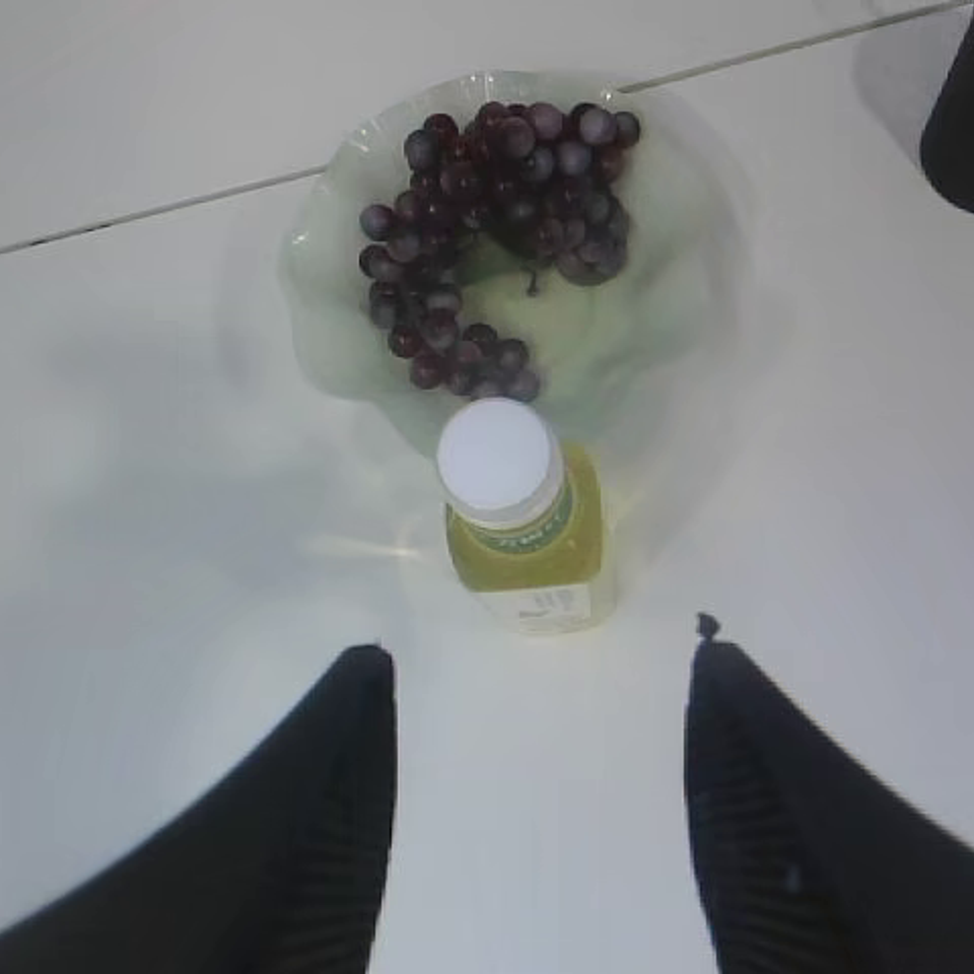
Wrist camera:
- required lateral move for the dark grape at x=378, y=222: left
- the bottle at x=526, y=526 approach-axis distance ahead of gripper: 8 inches
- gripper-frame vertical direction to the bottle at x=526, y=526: down
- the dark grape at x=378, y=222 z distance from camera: 20 inches
